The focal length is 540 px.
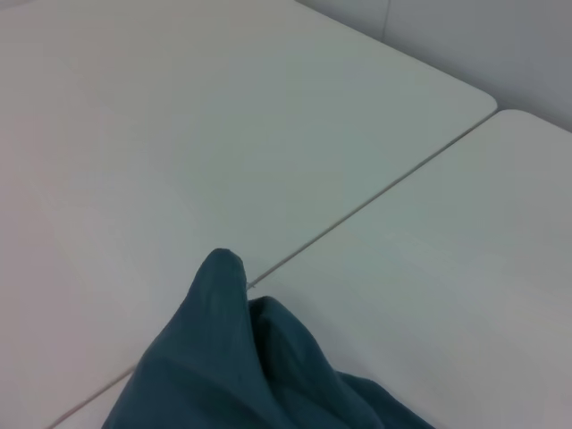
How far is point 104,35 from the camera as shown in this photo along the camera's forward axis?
2.334 feet

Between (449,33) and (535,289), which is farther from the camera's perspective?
(449,33)

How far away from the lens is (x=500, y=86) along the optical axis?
65.9cm

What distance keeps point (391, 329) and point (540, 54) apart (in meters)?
0.385

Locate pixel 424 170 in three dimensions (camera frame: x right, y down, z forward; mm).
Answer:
(146, -49, 552)

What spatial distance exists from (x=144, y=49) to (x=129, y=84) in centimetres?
8.0

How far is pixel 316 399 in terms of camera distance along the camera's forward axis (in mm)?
350

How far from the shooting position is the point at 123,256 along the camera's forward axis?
0.453m

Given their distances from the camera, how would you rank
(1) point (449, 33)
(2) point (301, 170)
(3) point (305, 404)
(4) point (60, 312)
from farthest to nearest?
(1) point (449, 33), (2) point (301, 170), (4) point (60, 312), (3) point (305, 404)

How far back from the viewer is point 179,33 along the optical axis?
2.383 feet

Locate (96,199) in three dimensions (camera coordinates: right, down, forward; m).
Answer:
(-0.167, -0.017, 0.498)

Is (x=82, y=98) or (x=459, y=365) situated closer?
(x=459, y=365)

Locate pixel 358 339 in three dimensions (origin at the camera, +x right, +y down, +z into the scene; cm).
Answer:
(5.8, 9.0, 40.5)

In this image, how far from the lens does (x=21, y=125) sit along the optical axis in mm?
570

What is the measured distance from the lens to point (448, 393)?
1.243 feet

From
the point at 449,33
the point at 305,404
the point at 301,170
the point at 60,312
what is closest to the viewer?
the point at 305,404

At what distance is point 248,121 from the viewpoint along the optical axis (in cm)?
59.8

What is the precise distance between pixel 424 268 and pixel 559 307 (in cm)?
10.8

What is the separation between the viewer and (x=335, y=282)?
1.453ft

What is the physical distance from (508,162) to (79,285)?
1.415 feet

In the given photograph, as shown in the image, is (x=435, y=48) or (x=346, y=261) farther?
(x=435, y=48)

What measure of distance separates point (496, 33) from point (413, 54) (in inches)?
4.67

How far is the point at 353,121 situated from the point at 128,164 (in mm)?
247
